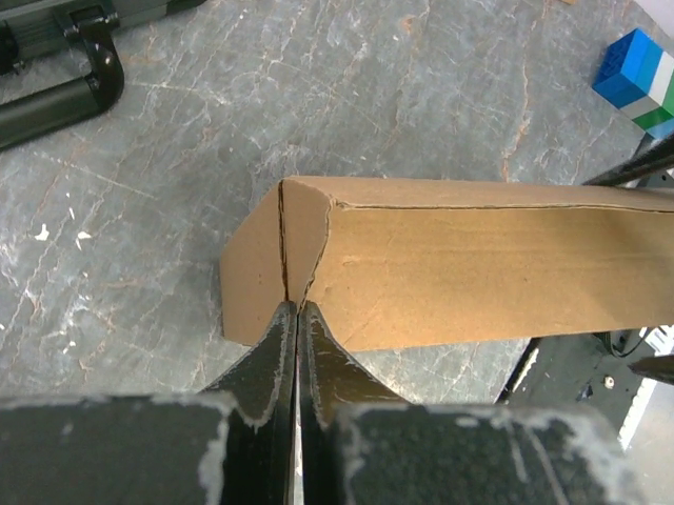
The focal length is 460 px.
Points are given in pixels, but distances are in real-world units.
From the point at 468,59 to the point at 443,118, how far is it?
0.234ft

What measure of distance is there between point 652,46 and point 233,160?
0.449 metres

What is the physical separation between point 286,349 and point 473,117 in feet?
1.265

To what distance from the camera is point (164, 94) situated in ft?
1.086

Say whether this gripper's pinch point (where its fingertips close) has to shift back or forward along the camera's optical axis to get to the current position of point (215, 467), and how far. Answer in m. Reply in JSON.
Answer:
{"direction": "back", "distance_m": 0.118}

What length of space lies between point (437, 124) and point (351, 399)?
1.237ft

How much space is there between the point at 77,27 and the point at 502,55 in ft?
1.236

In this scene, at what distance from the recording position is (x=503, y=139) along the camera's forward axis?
0.439 m

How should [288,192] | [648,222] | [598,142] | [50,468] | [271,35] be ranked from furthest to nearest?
[598,142] → [271,35] → [648,222] → [288,192] → [50,468]

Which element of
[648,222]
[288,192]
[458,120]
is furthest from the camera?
[458,120]

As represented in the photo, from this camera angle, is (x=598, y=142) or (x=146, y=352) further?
(x=598, y=142)

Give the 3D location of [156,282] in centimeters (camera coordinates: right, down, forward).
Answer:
(-12.6, 2.1, 30.8)

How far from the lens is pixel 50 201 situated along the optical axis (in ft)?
0.957

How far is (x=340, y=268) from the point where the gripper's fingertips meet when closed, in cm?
2.4

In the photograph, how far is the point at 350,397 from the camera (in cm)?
7.6

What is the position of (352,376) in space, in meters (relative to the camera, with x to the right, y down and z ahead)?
(0.003, 0.023, 0.086)

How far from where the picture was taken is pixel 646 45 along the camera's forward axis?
0.484 m

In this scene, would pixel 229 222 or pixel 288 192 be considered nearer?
pixel 288 192

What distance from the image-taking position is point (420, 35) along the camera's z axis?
424mm

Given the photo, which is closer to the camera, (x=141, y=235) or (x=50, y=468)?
(x=50, y=468)

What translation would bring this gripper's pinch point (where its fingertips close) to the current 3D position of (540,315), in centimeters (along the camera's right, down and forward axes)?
(9.6, 0.7, 4.3)

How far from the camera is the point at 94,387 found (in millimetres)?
284

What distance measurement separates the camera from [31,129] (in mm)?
281

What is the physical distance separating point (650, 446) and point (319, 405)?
49.7cm

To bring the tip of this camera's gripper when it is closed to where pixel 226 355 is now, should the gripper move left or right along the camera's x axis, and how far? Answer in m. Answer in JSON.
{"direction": "left", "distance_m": 0.066}

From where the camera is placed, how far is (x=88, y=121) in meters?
0.309

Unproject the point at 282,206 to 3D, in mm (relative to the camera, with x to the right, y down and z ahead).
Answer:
(-21, -17, 173)
